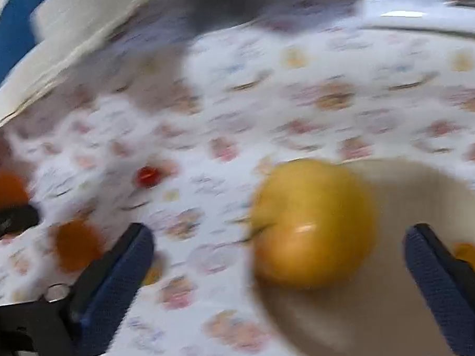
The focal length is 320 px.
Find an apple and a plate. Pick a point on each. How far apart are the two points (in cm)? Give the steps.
Apple: pixel (314, 224), depth: about 17.4 cm
Plate: pixel (385, 332), depth: about 17.7 cm
Gap in the image plane: about 9.6 cm
Depth gap = 17.7 - 17.4 = 0.3 cm
Straight-line distance = sqrt(gap in the image plane^2 + depth gap^2) = sqrt(9.6^2 + 0.3^2) = 9.6 cm
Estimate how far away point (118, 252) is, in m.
0.085
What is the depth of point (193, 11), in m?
0.268
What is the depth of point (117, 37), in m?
0.322
